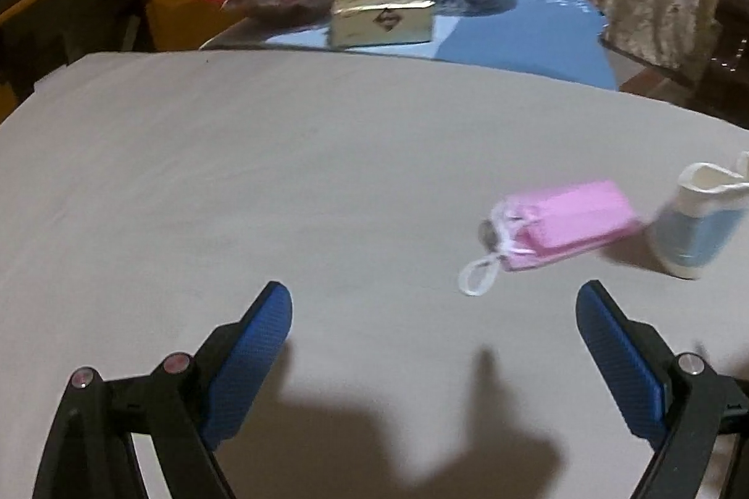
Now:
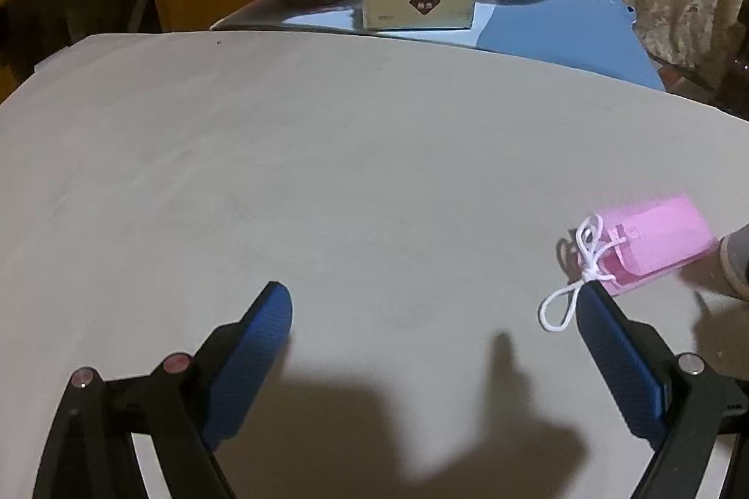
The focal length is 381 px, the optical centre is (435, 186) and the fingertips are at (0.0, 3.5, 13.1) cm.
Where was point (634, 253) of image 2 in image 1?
[548, 230]
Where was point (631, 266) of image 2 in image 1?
[544, 241]
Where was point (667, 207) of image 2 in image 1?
[587, 190]
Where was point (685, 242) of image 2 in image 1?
[603, 221]
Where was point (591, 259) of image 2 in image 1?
[506, 235]
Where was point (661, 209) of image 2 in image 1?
[581, 191]
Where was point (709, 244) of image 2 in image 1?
[629, 223]
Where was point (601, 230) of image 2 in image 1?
[517, 210]
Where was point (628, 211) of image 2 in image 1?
[546, 193]
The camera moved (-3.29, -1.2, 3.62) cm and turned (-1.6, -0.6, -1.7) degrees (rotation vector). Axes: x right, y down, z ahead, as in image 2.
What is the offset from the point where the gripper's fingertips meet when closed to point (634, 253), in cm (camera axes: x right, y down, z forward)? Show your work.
In image 1: (548, 230)
Lens distortion: too large to triangulate
Depth by eye ≈ 16.2 cm
Right of the camera ≈ 9.5 cm
Down from the camera ≈ 3.2 cm
Offset = (right, down, depth) − fingertips = (9.5, 3.2, 16.2) − (0.0, 3.5, 13.1) = (9.5, -0.3, 3.1) cm
Is that point where the fingertips would close? no
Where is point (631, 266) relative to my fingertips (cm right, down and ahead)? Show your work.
In image 1: (544, 241)
Lens distortion: too large to triangulate
Depth by eye ≈ 16.1 cm
Right of the camera ≈ 9.3 cm
Down from the camera ≈ 3.8 cm
Offset = (right, down, depth) − fingertips = (9.3, 3.8, 16.1) − (0.0, 3.5, 13.1) = (9.3, 0.3, 3.0) cm
Is that point where the fingertips would close? no
